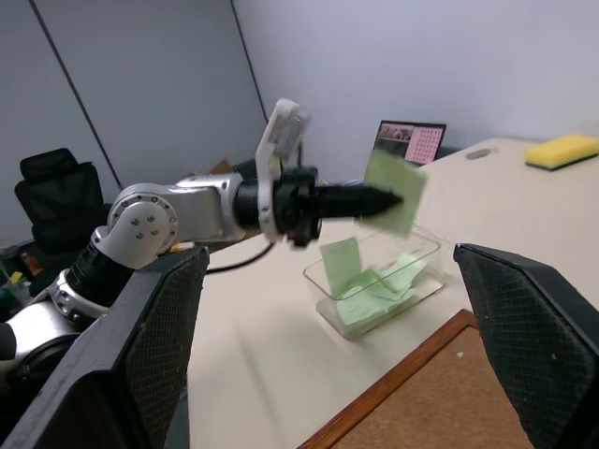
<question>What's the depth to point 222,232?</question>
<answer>~32.8 centimeters</answer>
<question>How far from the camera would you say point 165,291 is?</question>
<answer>~7.2 centimeters</answer>
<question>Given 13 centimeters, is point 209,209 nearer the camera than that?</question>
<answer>no</answer>
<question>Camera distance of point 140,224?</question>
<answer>~28.8 centimeters</answer>
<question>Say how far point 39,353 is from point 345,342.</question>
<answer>~26.8 centimeters</answer>
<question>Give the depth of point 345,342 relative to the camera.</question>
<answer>~38.3 centimeters</answer>
